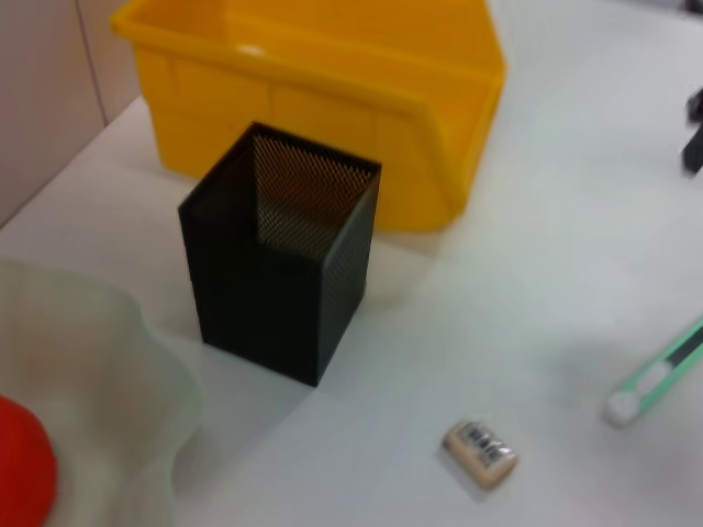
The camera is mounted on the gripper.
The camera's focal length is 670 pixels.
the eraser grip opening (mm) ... 24
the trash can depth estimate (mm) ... 367
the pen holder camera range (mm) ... 294
